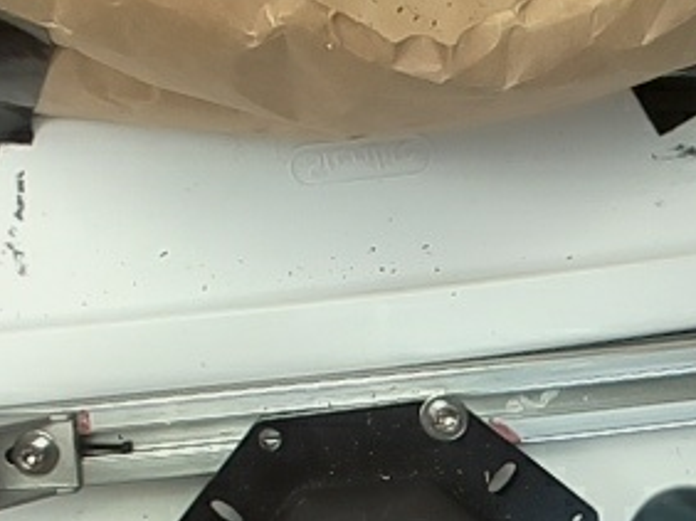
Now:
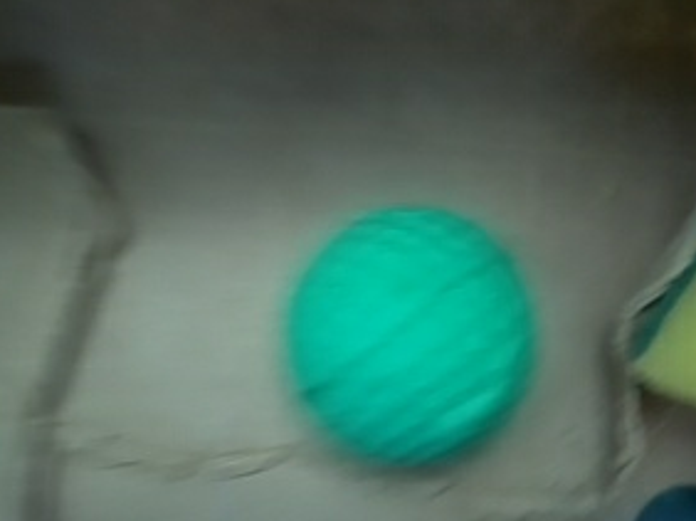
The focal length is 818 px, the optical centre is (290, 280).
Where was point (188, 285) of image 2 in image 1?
out of view
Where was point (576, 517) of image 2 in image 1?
out of view
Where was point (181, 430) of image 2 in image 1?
out of view
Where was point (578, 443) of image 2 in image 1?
out of view
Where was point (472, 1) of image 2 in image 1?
out of view
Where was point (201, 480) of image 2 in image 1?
out of view
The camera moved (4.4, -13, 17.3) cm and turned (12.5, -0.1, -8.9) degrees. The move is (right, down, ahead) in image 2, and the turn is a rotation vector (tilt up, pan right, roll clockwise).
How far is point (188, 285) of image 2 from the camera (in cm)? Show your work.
Match in image 1: out of view, so can't triangulate
Depth ≈ 16.4 cm
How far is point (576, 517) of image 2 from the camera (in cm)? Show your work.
Match in image 1: out of view, so can't triangulate
Depth ≈ 15.4 cm
